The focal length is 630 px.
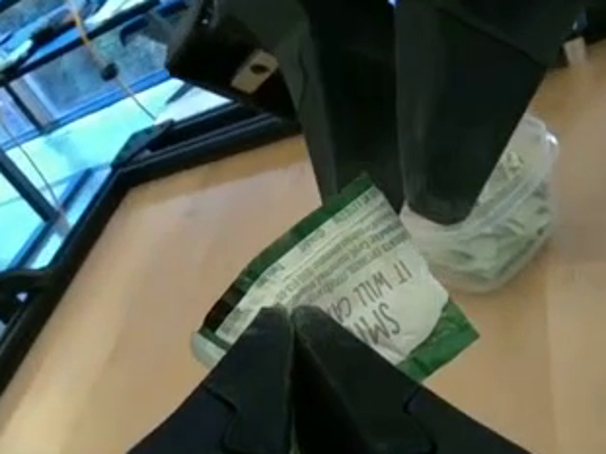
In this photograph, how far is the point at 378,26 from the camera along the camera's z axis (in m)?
0.170

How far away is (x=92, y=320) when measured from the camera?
1.616ft

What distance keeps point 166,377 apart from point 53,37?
6.562 ft

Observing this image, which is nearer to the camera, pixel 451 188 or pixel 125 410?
pixel 451 188

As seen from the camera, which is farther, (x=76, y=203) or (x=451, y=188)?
(x=76, y=203)

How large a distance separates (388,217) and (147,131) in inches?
23.94

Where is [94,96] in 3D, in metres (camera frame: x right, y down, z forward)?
(-1.269, -0.794, 3.708)

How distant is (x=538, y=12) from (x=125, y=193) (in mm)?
572

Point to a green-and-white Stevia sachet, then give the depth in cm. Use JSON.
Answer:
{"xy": [349, 279], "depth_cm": 12.1}

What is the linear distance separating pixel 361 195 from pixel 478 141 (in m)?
0.026

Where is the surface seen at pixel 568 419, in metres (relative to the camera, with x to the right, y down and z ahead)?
(0.105, 0.078, 0.266)

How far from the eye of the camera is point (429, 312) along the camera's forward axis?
0.123 meters

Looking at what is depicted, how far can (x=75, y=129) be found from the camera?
3.766 m

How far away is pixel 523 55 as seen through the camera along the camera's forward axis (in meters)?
0.130

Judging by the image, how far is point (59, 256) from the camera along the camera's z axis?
570mm

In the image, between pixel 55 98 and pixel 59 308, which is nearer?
pixel 59 308

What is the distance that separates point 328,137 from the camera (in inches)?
6.67

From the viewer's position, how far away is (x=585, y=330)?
0.967 feet
